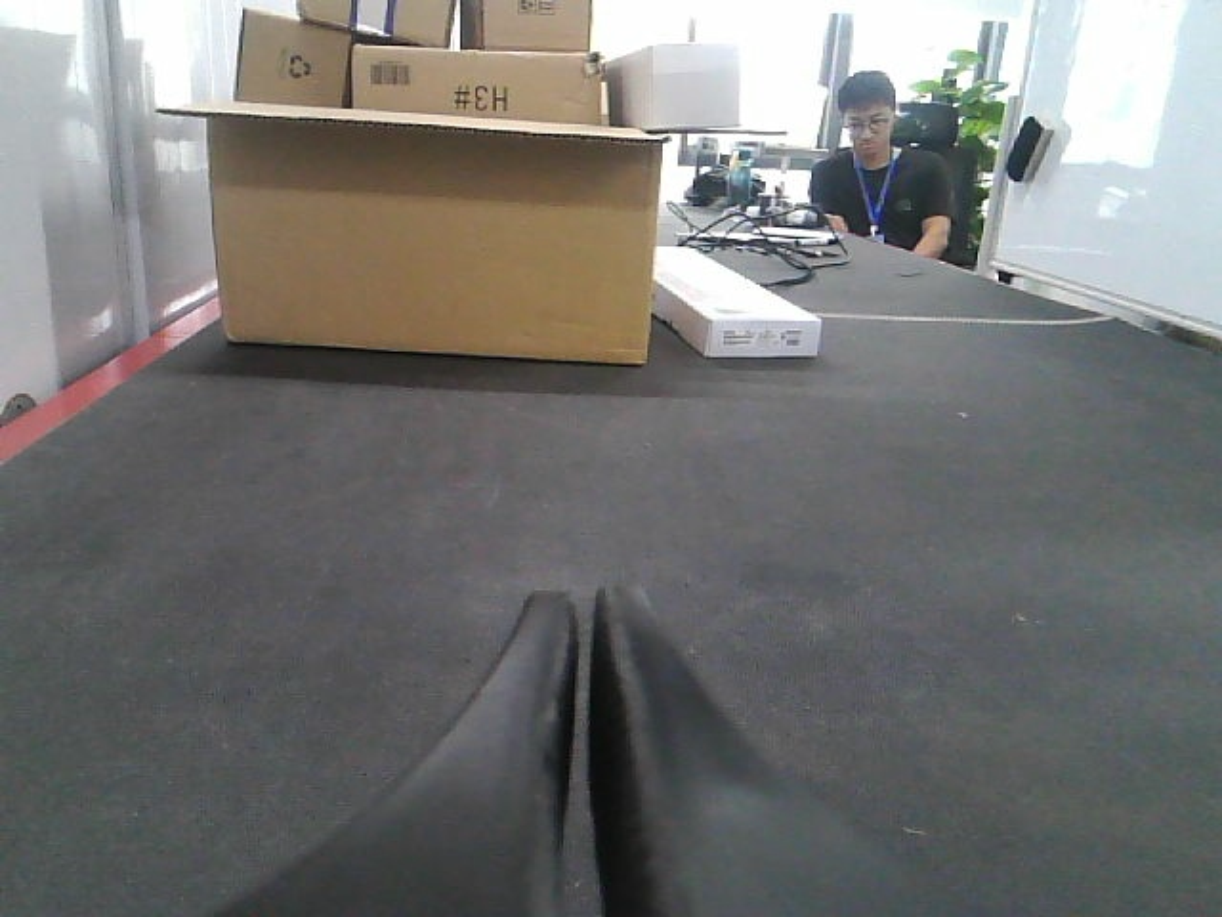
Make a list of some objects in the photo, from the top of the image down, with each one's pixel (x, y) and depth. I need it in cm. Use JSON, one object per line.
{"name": "small brown cardboard box", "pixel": [281, 60], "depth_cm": 96.0}
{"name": "small brown cardboard box", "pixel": [480, 85], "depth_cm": 95.9}
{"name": "white cardboard box", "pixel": [663, 86], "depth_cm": 87.4}
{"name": "whiteboard eraser", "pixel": [1032, 140], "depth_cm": 170.5}
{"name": "whiteboard", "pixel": [1123, 203], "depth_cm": 147.7}
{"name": "large brown cardboard box", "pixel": [354, 228], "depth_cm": 96.6}
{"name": "white cardboard box", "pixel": [718, 312], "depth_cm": 110.2}

